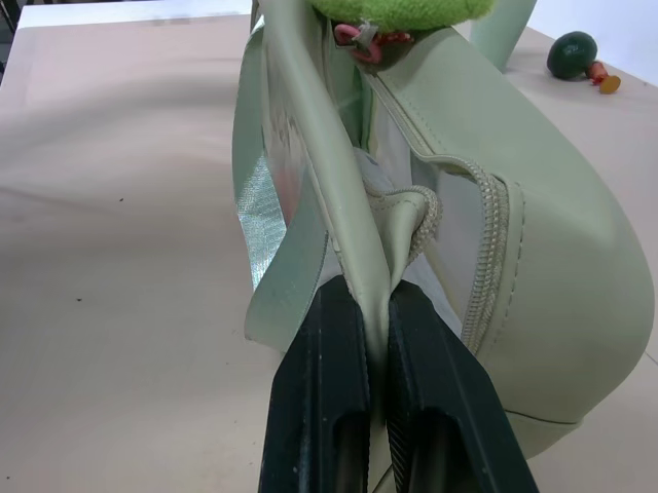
Question: What distance separates the point at (286, 70) from the camera? In cm, please. Leave out the unit.
Answer: 11.4

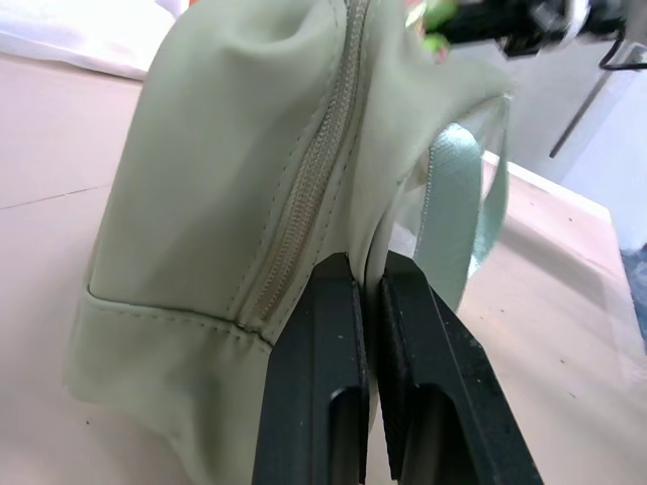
Question: What distance separates the point at (433, 118) from the camera? In cm, please. Leave out the unit.
Answer: 8.6

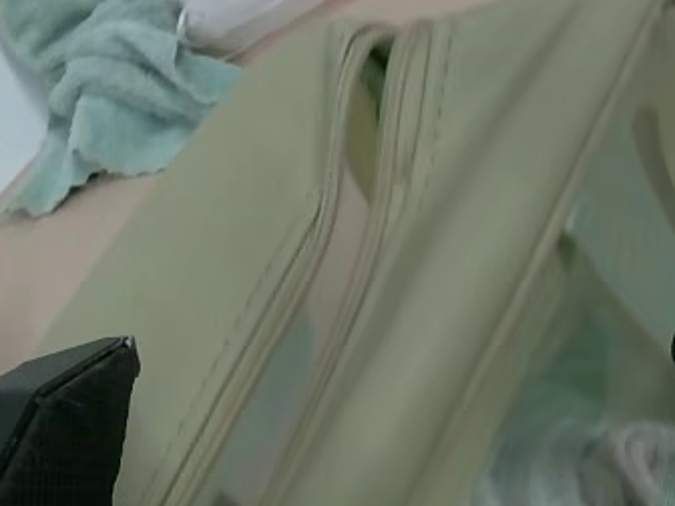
Question: What distance separates the point at (571, 103) from the camera? In cm, please. Leave out the unit.
Answer: 13.0

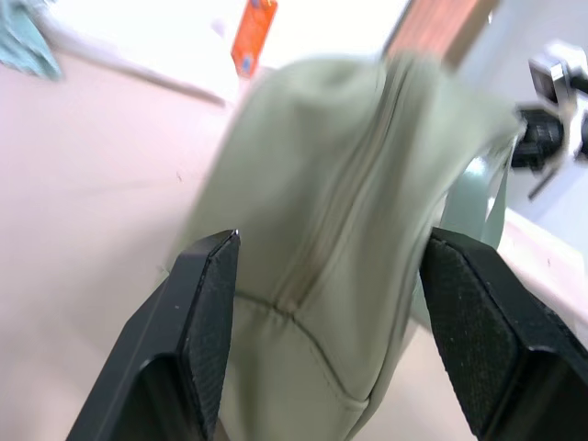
Question: What distance separates the point at (262, 121) from the camera? In cm, please. Leave out the unit.
Answer: 12.0

